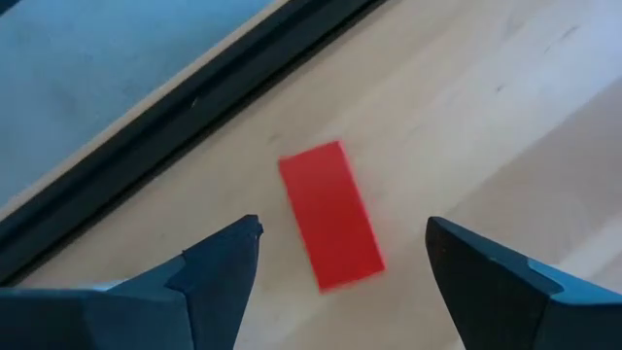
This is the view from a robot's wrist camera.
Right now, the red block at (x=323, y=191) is thirty-two millimetres from the gripper tips.
